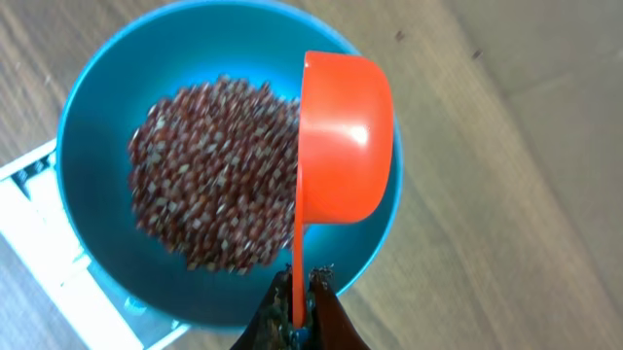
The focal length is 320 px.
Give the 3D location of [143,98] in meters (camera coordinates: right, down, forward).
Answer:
(-0.095, -0.043, 0.180)

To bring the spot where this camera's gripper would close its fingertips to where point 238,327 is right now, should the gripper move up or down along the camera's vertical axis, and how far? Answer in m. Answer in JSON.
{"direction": "down", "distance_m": 0.035}

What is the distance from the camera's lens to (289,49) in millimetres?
191

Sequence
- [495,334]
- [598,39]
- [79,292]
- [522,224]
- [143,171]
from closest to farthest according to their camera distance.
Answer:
[143,171]
[79,292]
[598,39]
[495,334]
[522,224]

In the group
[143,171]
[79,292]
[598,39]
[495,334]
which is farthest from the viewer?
[495,334]

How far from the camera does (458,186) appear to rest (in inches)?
12.34

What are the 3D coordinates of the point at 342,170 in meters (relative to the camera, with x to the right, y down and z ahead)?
(0.009, -0.001, 0.090)

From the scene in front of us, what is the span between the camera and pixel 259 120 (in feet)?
0.693

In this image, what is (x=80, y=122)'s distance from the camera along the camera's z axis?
14.3 cm

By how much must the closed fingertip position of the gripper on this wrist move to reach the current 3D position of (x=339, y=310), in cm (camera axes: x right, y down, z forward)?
(0.7, -0.5, -2.6)

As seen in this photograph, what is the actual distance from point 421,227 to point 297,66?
0.621 ft

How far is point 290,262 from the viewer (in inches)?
7.99

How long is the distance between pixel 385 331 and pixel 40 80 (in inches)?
13.11

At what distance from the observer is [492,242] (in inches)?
12.52

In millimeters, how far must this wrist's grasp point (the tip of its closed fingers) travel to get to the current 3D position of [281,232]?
112

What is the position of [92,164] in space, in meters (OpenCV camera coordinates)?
(-0.106, -0.004, 0.154)

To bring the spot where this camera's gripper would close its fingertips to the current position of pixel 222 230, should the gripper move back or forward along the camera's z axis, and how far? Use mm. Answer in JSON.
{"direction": "forward", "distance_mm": 98}

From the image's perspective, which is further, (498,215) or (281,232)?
(498,215)

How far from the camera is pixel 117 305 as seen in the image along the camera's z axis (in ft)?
0.679

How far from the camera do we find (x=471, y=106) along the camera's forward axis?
0.329 metres

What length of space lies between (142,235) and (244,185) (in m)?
0.063

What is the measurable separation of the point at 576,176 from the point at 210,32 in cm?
39.0

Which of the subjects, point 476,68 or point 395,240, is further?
point 476,68

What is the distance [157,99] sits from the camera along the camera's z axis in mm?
190

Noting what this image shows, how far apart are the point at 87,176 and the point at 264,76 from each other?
122 mm

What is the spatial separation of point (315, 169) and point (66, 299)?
8.34 inches
